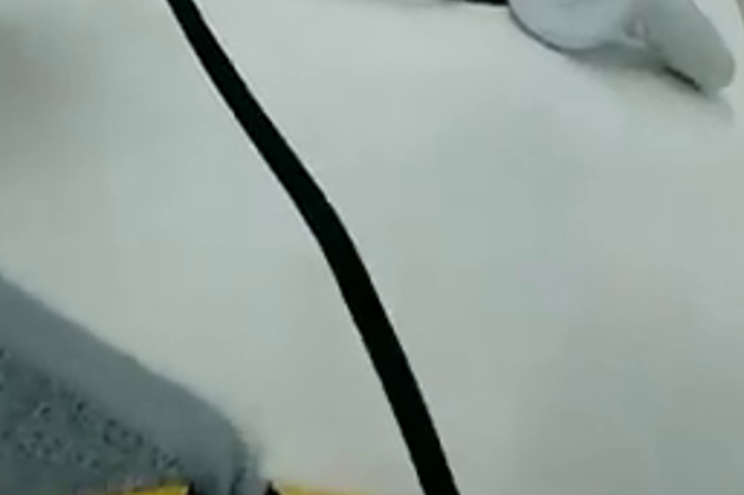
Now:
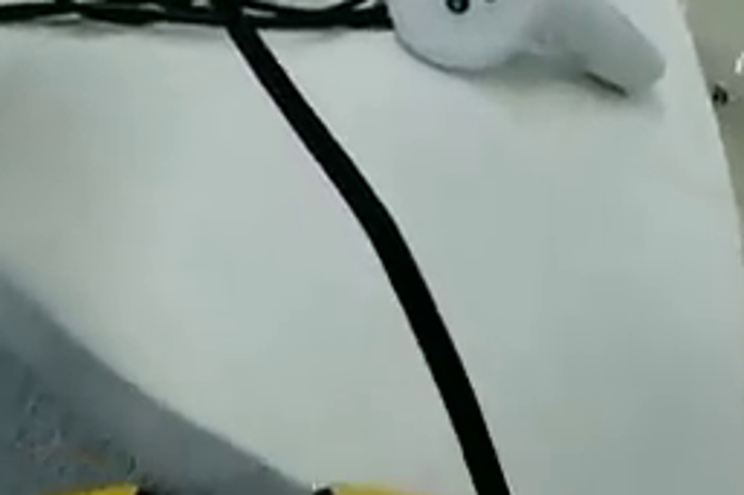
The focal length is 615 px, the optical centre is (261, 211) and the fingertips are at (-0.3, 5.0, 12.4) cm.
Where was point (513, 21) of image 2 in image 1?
[613, 10]
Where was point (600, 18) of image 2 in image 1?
[684, 17]
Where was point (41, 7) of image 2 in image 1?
out of view
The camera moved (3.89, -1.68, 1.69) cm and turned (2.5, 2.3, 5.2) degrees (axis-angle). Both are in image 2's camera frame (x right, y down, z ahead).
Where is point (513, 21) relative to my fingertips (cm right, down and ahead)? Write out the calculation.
Same point in image 1: (613, 10)
Lens distortion: too large to triangulate
Depth by eye ≈ 22.8 cm
Right of the camera ≈ 10.3 cm
Down from the camera ≈ -7.8 cm
From the fingertips = (right, down, depth) - fingertips = (10.3, -7.8, 22.8) - (-0.3, 5.0, 12.4) = (10.6, -12.8, 10.4) cm
Between the fingers? no
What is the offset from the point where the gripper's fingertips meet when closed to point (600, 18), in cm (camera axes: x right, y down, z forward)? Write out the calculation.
Same point in image 1: (684, 17)
Lens distortion: too large to triangulate
Depth by eye ≈ 22.6 cm
Right of the camera ≈ 14.6 cm
Down from the camera ≈ -8.3 cm
From the fingertips = (right, down, depth) - fingertips = (14.6, -8.3, 22.6) - (-0.3, 5.0, 12.4) = (14.9, -13.3, 10.2) cm
Between the fingers? no
